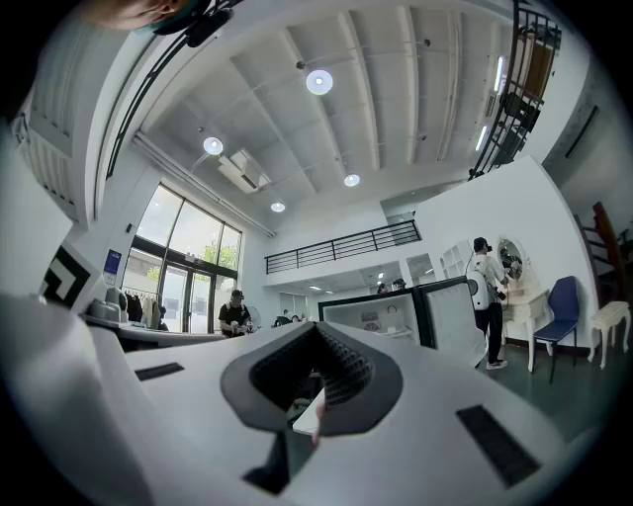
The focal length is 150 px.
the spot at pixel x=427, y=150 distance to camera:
4.26 metres
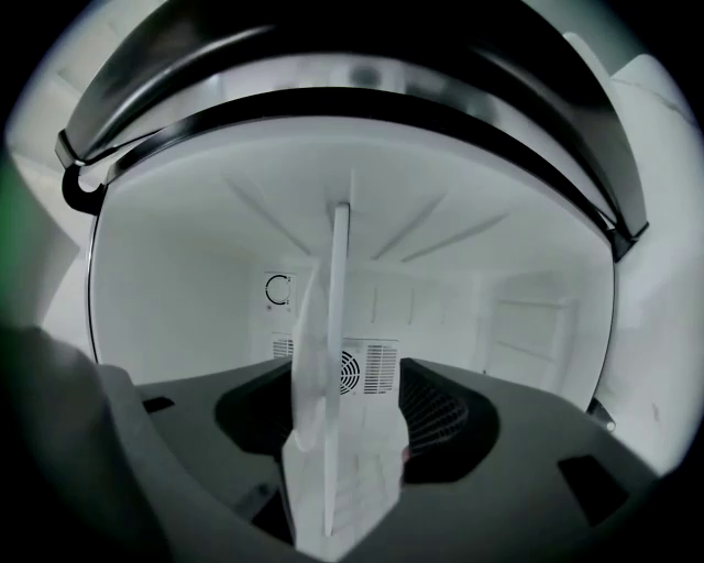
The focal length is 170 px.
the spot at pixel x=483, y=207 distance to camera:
0.06 metres
